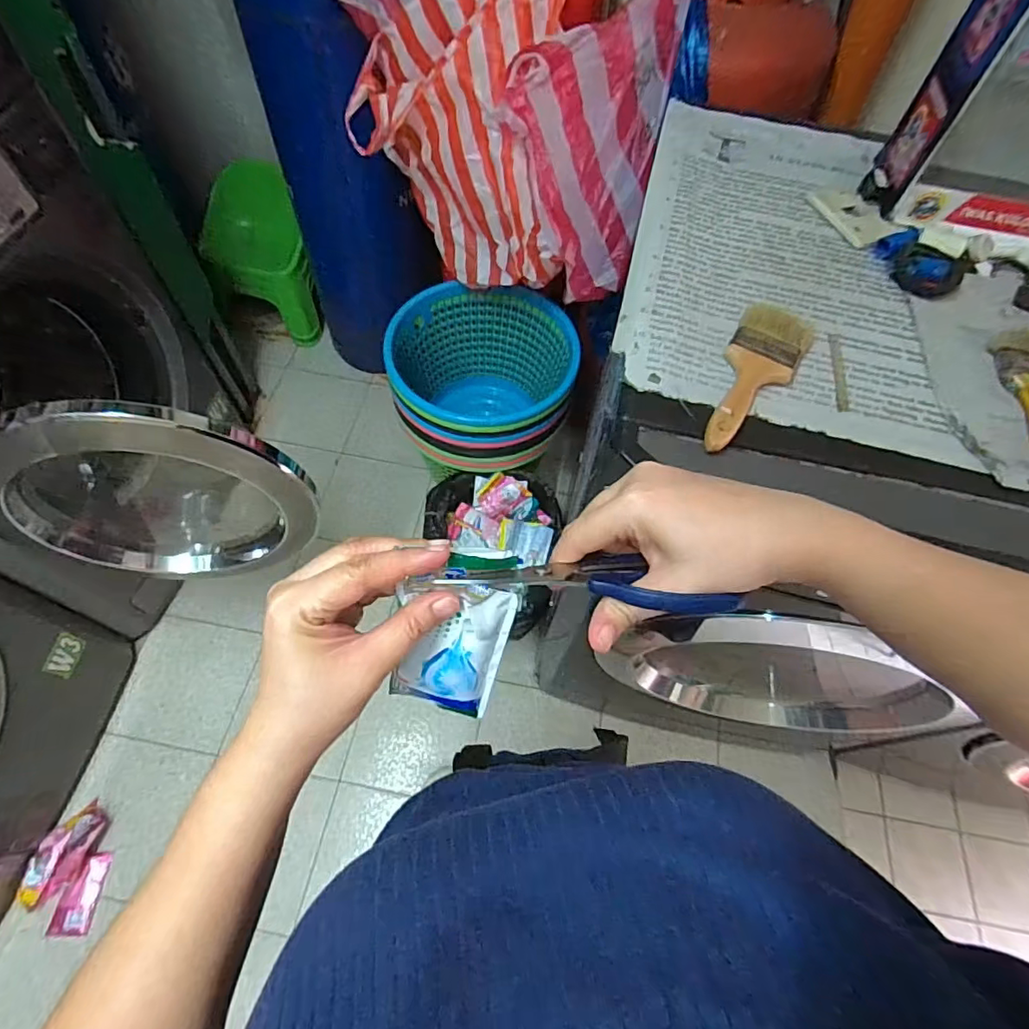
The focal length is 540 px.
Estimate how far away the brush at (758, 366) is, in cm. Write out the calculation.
Opposite edges: (784, 310), (712, 453)
True size across the view: about 16.8 cm
Size in the image = sqrt((784 - 712)^2 + (453 - 310)^2) = 160 px
Distance from the camera = focal length * true size / size in the image = 540 * 16.8 / 160 = 56.7 cm
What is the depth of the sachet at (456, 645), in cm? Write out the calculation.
Opposite edges: (476, 585), (435, 705)
True size across the view: about 7.6 cm
Size in the image = sqrt((476 - 435)^2 + (705 - 585)^2) = 127 px
Distance from the camera = focal length * true size / size in the image = 540 * 7.6 / 127 = 32.3 cm
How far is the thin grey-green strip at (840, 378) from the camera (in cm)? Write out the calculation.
Opposite edges: (834, 334), (843, 412)
True size across the view: about 8.6 cm
Size in the image = sqrt((843 - 834)^2 + (412 - 334)^2) = 79 px
Distance from the camera = focal length * true size / size in the image = 540 * 8.6 / 79 = 58.8 cm
